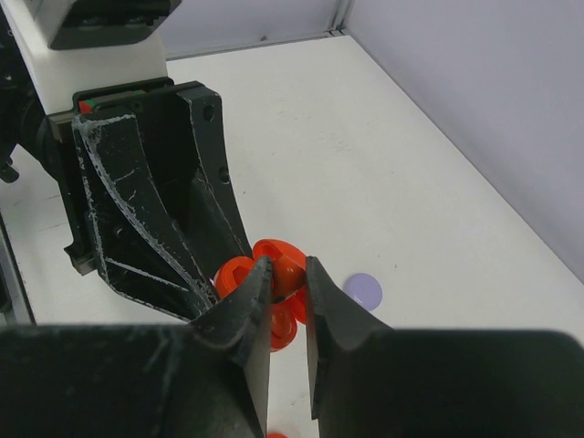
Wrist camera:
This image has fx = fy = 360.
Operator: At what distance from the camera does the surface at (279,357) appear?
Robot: I'd say 39.5 centimeters.
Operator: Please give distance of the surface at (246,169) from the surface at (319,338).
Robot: I get 47.0 centimeters.
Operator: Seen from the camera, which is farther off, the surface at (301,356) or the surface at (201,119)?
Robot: The surface at (301,356) is further.
